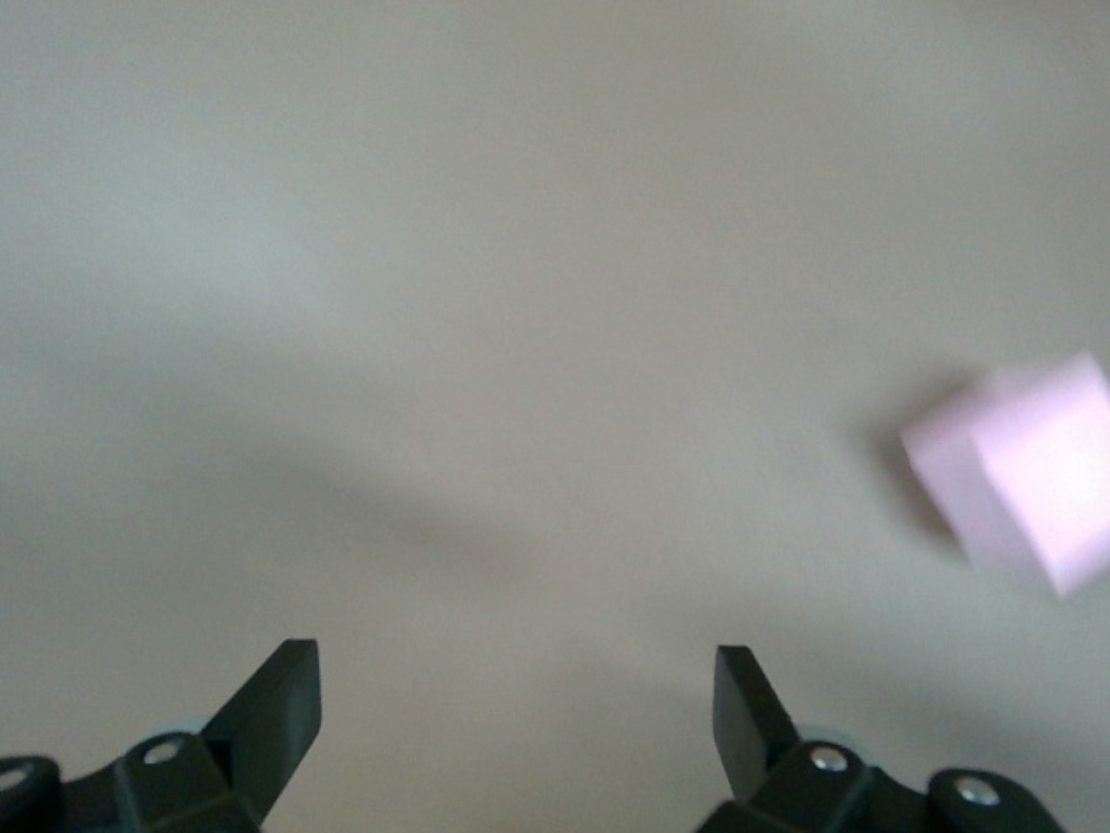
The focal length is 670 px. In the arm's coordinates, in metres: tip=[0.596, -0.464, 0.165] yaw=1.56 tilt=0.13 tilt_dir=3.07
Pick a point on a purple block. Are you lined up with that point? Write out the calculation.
Purple block: pixel (1012, 459)
Going straight down, the gripper lands at: (538, 563)
Gap right in the image ~ 0.201 m
Gap up in the image ~ 0.048 m
Image right, in the arm's axes = (cos(yaw), sin(yaw)) = (cos(1.56), sin(1.56)) = (0.011, 1.000)
Image up, in the arm's axes = (-sin(yaw), cos(yaw)) = (-1.000, 0.011)
Move = gap right * image right + gap up * image up = 0.201 * (0.011, 1.000) + 0.048 * (-1.000, 0.011) = (-0.046, 0.202) m
New position = tip + move = (0.596, -0.464) + (-0.046, 0.202) = (0.550, -0.262) m
Length of the move = sqrt((-0.046)**2 + 0.202**2) = 0.207 m
Lined up (within 0.02 m)? 0.207 >= 0.02, so no
